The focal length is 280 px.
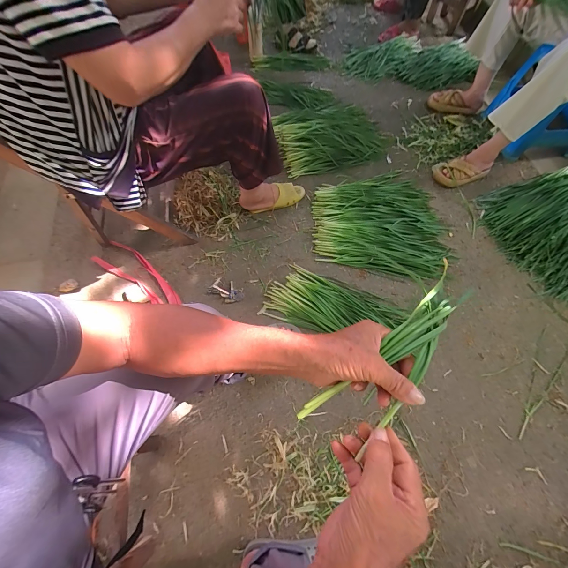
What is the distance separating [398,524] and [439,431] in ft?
2.17

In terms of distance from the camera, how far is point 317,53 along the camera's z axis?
151.3cm

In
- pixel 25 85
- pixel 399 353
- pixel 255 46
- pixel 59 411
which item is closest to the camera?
pixel 399 353

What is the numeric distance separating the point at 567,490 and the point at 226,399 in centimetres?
92.0

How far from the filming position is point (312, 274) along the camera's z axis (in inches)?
38.05

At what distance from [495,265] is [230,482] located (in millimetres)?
1098

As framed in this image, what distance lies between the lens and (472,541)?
67.4cm

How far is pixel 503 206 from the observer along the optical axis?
1.08 meters

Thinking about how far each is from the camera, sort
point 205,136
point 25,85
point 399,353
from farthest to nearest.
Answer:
point 205,136, point 25,85, point 399,353

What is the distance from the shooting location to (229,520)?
694 millimetres

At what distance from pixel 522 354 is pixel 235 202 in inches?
42.62

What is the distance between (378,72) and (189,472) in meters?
1.89

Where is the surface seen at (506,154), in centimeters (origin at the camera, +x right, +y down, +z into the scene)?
(95.8, -55.8, 120.8)

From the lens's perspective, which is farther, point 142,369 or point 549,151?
point 549,151

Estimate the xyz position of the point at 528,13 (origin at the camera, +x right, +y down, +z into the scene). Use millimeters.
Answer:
(842, -929, 964)

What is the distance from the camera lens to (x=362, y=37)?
165.9 cm

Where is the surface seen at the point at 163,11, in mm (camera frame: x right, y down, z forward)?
(-309, -699, 718)

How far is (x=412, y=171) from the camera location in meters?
1.18

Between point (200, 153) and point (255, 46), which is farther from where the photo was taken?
point (255, 46)

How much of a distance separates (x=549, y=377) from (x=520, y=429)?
0.642ft

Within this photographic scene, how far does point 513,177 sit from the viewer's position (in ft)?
3.84

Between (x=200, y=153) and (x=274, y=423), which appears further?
(x=274, y=423)

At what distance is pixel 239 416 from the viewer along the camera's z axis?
2.594ft
